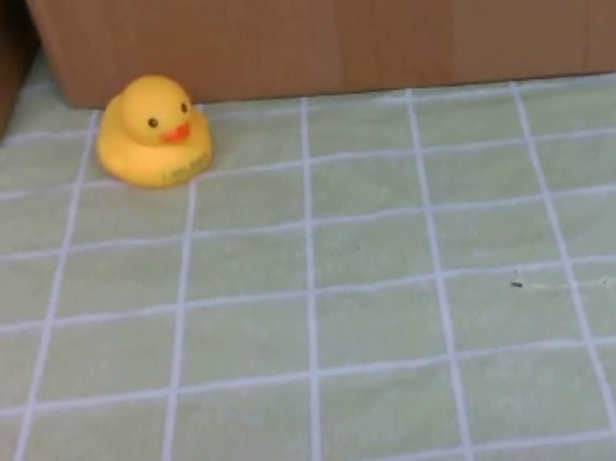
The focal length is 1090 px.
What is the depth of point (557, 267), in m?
0.408
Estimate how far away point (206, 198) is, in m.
0.450
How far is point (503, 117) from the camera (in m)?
0.483
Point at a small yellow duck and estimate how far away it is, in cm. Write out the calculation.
Location: (154, 143)
Edges: (117, 96), (185, 180)
Apparent size = √((185 - 117)² + (180 - 96)²) = 108 px
Real size ≈ 4.3 cm
Distance = focal length · real size / apparent size = 1090 · 4.3 / 108 = 43.4 cm
